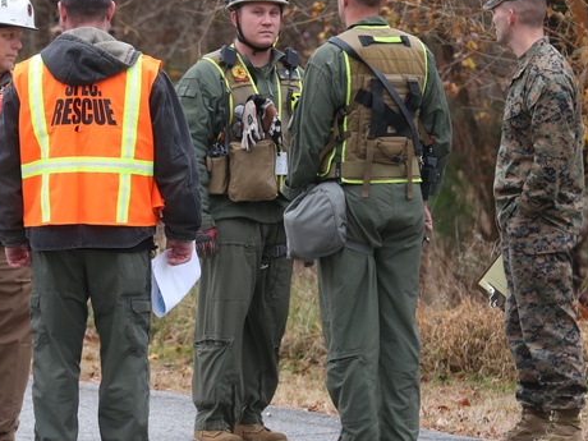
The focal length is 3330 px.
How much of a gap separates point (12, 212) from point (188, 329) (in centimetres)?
1272

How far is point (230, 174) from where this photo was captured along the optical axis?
17.2 metres

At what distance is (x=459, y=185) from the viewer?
1192 inches

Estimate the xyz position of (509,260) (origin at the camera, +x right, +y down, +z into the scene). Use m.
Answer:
(1.09, 0.20, 16.86)

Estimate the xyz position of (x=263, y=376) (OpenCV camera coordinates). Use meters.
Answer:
(-0.16, 0.84, 17.87)

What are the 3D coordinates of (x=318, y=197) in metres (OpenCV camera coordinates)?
(0.12, -0.11, 15.90)

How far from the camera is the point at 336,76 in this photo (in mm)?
15888

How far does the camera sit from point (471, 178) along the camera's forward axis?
30052 mm

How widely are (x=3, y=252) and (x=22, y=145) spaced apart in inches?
69.1

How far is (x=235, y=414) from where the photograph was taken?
17495 mm

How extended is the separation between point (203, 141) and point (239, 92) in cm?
36

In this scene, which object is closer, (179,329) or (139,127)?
(139,127)

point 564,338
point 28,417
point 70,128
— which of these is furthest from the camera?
point 28,417

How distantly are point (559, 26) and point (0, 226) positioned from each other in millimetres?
12277

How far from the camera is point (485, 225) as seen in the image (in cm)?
3007

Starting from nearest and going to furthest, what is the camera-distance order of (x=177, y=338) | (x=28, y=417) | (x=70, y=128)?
(x=70, y=128) → (x=28, y=417) → (x=177, y=338)

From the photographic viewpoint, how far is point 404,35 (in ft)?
53.4

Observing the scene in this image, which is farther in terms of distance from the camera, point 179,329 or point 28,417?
point 179,329

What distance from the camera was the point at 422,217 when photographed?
16.5m

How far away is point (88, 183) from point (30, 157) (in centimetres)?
32

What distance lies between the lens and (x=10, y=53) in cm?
1577

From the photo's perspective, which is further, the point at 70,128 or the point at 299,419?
the point at 299,419

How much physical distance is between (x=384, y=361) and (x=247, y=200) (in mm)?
1392
